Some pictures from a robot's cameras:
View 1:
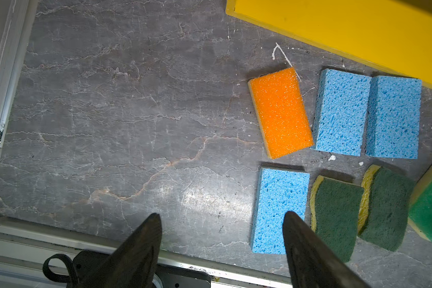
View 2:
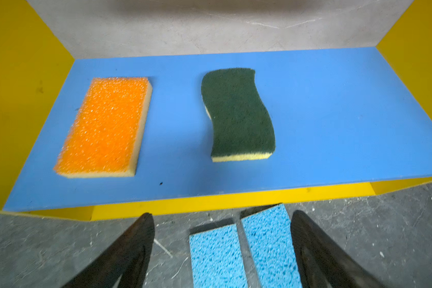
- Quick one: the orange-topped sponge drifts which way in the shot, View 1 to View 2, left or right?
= left
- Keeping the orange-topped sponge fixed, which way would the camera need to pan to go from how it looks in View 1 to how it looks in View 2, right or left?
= right
